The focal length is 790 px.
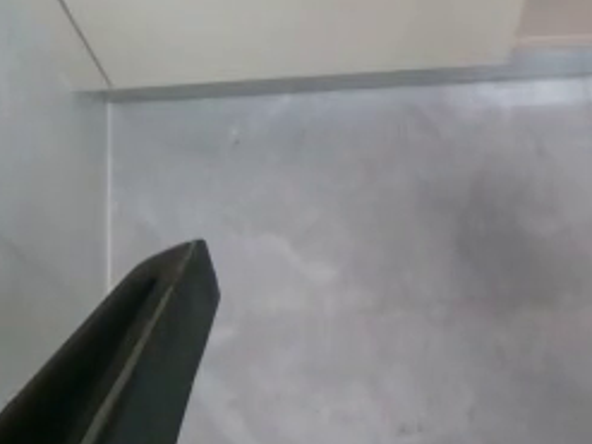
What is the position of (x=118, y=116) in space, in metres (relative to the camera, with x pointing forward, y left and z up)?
(0.902, 0.182, 0.109)

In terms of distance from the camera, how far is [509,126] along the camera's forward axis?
87.3 centimetres

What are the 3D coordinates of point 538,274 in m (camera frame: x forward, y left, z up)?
(0.810, -0.258, -0.055)

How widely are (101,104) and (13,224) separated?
26.2 cm

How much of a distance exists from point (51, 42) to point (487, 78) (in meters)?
0.449

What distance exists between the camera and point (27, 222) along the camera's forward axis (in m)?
0.674

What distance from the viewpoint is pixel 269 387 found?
795mm

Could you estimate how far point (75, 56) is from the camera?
759 mm

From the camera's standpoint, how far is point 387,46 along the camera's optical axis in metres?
0.756

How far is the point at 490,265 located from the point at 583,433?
20.1 cm

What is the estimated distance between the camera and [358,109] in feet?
2.923

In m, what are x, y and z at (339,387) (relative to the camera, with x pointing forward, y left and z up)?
(0.787, -0.044, -0.167)

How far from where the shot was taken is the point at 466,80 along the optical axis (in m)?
0.884

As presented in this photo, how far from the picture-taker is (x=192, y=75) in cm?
79.4

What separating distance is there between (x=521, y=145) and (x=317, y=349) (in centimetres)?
32.1

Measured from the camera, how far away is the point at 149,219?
86.3cm

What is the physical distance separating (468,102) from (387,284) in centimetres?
23.3

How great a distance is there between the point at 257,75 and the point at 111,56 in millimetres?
130
